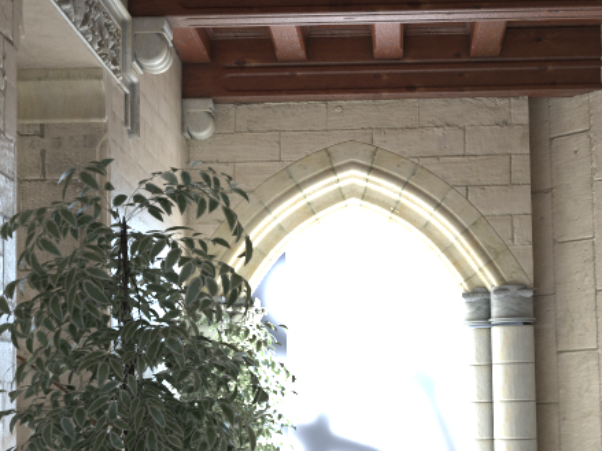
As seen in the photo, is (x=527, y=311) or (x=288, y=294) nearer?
(x=527, y=311)

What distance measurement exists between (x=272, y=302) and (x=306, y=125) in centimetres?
212

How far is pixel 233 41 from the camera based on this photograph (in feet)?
25.0

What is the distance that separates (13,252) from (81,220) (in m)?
1.09

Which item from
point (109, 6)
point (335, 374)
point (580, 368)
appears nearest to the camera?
point (109, 6)

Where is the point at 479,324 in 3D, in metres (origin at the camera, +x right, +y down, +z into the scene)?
(1.11, 0.61, 7.48)

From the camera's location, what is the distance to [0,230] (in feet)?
10.3

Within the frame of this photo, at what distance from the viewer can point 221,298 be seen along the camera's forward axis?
747cm

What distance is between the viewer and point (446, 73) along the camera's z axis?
24.6 feet

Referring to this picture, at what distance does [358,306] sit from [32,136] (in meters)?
4.15

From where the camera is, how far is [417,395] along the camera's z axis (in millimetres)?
9148

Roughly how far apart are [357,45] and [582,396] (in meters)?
2.55

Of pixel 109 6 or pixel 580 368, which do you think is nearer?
pixel 109 6

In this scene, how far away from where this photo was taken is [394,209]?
25.2 feet

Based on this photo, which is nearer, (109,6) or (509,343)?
(109,6)

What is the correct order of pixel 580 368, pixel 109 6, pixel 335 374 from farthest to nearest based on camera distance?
1. pixel 335 374
2. pixel 580 368
3. pixel 109 6

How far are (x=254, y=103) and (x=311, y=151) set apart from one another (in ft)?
1.54

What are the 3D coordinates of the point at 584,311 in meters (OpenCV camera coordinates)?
(1.73, 0.52, 7.30)

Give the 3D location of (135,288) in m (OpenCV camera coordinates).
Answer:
(-0.47, 0.18, 3.49)

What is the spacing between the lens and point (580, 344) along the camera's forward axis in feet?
23.9

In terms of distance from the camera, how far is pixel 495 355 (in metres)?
7.34

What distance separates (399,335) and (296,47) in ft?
9.21

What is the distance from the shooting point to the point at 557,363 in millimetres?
7416
